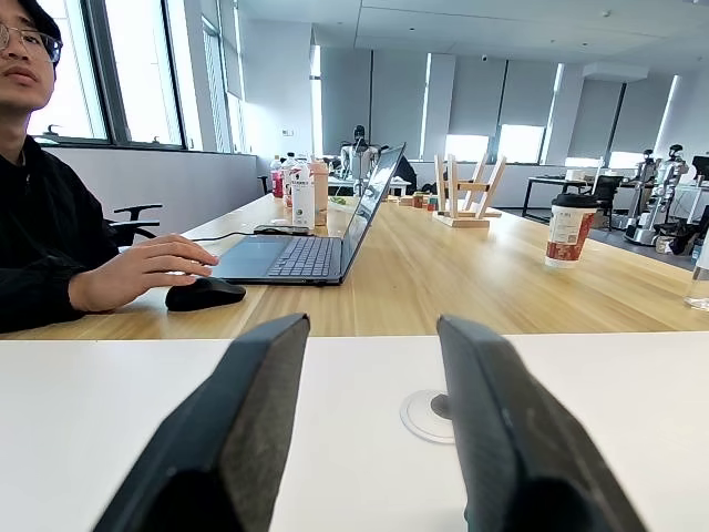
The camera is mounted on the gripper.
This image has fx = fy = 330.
Judging by depth only, is pixel (346, 413) nearer to the viewer than pixel (556, 258)? Return a boolean.
Answer: true
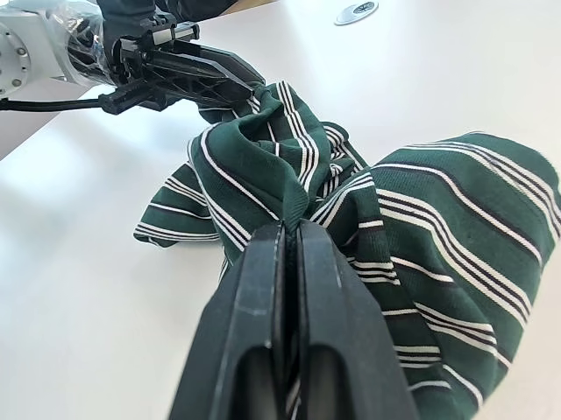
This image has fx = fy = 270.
Judging by depth only, is pixel (199, 58) nearer to the viewer than pixel (374, 227)? Return a boolean.
Answer: false
